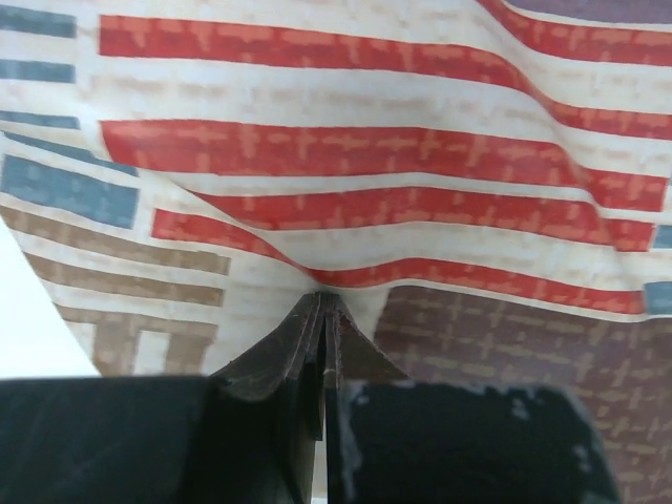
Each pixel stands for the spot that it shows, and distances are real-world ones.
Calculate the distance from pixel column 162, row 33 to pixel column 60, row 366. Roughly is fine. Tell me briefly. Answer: 13 cm or so.
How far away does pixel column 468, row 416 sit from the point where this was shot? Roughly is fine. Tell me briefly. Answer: About 3 cm.
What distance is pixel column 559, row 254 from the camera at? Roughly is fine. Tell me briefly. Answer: Estimated at 15 cm.
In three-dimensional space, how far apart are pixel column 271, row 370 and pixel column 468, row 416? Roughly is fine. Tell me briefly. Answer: I'd say 5 cm.
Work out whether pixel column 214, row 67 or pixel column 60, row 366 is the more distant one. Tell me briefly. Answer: I'd go with pixel column 60, row 366.
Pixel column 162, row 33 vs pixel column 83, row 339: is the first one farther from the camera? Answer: nope
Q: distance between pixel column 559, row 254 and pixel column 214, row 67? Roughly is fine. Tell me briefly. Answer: That's roughly 13 cm.
